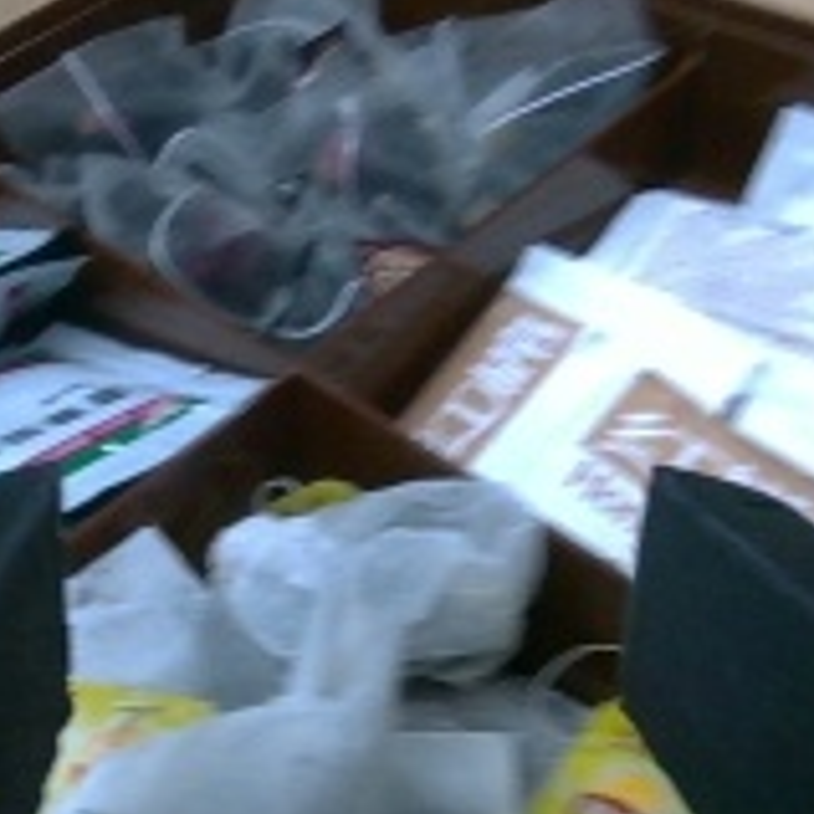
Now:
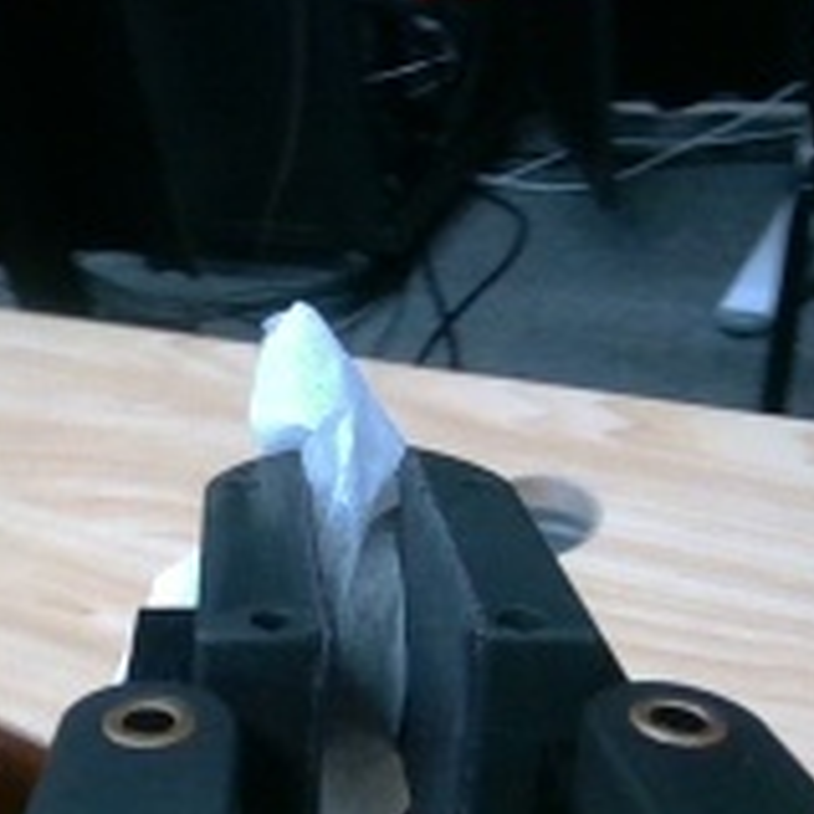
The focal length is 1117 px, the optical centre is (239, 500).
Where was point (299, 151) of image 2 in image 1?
out of view
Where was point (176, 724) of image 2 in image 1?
on the gripper
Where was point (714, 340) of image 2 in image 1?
out of view
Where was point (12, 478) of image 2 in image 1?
out of view
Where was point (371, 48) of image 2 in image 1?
out of view
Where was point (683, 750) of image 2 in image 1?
on the gripper
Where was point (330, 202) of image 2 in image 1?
out of view
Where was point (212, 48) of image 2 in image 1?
out of view
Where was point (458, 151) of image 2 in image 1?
out of view
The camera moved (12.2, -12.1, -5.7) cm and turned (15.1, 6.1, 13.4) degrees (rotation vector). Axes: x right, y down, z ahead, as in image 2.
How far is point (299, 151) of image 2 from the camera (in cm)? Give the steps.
Match in image 1: out of view, so can't triangulate
Estimated depth ≈ 166.7 cm
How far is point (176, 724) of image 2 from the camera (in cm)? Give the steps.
Match in image 1: it moves with the camera, so can't triangulate
Estimated depth ≈ 7.3 cm
